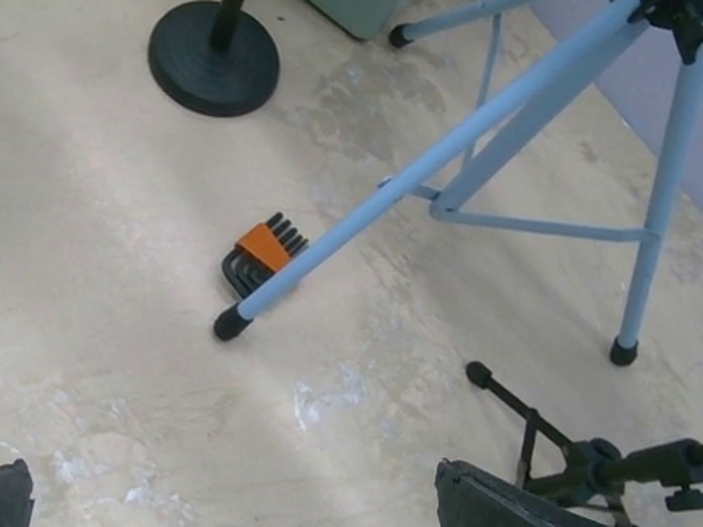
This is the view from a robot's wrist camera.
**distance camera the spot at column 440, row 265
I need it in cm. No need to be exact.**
58 cm.

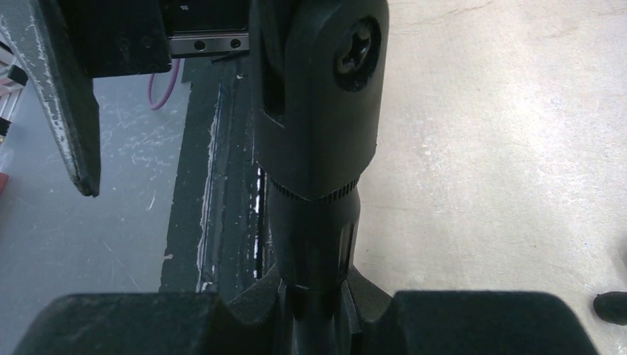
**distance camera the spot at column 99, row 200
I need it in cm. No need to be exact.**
41 cm.

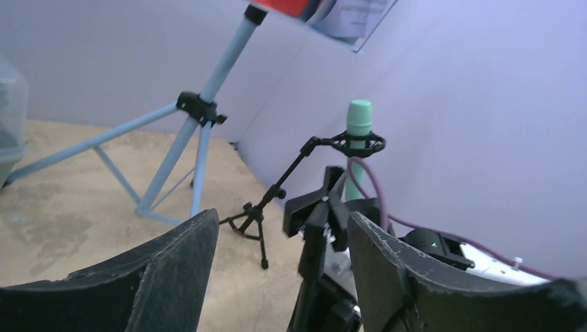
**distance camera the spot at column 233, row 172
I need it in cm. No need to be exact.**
87 cm.

